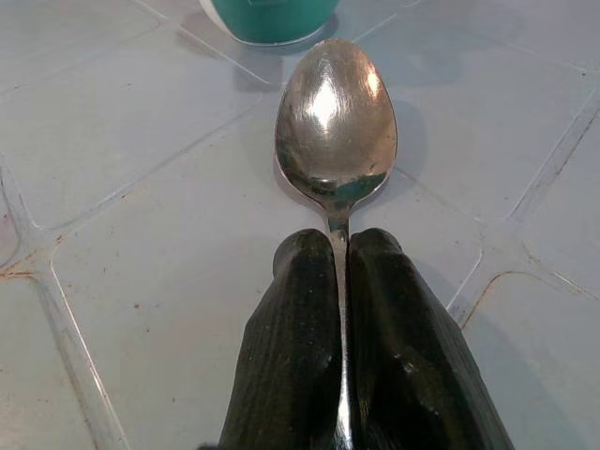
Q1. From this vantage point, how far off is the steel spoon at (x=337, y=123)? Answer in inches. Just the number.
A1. 4.8

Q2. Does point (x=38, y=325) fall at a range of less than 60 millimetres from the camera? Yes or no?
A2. no

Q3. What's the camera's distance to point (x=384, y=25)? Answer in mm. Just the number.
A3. 205

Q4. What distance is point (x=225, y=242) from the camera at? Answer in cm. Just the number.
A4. 11.4

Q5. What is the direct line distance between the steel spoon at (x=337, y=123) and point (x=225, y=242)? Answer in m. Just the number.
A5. 0.052

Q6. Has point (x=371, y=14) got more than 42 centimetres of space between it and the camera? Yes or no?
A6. no

